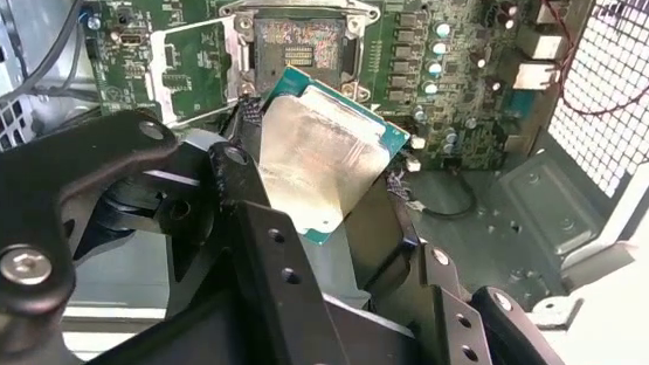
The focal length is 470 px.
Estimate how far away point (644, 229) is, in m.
0.225
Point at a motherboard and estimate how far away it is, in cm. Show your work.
Pixel: (407, 9)
Endpoints: (87, 39), (561, 39)
Size in pixels = 561 - 87 = 474 px
Actual size: about 29.9 cm
Depth = focal length * actual size / size in pixels = 470 * 29.9 / 474 = 29.6 cm
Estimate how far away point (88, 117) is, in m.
0.353
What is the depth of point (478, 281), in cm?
27.3
